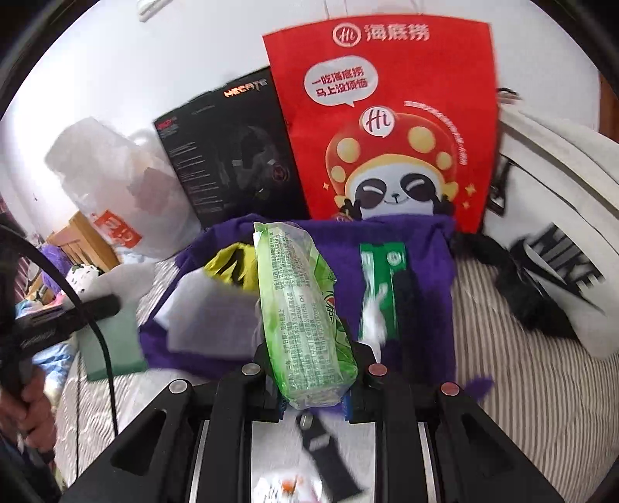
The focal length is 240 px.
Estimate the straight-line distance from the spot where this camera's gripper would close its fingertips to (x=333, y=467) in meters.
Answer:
0.128

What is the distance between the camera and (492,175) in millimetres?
196

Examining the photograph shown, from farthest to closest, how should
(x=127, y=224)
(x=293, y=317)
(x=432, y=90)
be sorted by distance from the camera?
1. (x=127, y=224)
2. (x=432, y=90)
3. (x=293, y=317)

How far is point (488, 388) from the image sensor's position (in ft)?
0.465

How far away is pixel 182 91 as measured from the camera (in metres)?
0.290

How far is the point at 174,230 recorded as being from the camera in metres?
0.371

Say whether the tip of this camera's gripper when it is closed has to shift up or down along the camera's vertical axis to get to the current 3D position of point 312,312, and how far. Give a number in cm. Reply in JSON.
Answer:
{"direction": "up", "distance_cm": 2.0}

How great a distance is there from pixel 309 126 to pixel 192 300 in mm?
228

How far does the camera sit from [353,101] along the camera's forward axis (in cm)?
19.9

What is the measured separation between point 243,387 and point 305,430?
0.142 meters

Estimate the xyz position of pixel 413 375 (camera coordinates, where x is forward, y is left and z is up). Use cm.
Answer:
(16.7, -8.1, -9.2)

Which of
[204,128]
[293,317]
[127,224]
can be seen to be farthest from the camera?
[127,224]

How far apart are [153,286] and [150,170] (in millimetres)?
203

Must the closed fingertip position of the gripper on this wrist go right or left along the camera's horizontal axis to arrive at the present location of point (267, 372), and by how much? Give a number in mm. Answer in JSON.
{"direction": "left", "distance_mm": 18}

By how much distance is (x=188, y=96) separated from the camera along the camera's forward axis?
11.68 inches

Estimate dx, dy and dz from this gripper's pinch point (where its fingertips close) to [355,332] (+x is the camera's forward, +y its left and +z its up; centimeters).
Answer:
(9.2, -3.8, -3.1)

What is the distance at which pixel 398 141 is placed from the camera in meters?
0.211

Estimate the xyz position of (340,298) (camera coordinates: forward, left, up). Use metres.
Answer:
(0.253, -0.027, -0.038)

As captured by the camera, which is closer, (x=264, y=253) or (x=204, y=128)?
(x=264, y=253)

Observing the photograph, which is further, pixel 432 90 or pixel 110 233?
pixel 110 233

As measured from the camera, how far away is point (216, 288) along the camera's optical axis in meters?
0.244

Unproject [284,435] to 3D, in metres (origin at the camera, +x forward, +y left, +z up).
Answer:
(0.165, 0.026, -0.149)

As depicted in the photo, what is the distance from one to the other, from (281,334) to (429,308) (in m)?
0.179

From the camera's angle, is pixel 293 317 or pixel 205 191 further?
pixel 205 191

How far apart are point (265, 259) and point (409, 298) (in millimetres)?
176

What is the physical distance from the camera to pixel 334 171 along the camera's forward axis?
26.0 centimetres

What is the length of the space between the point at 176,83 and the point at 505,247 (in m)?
0.559
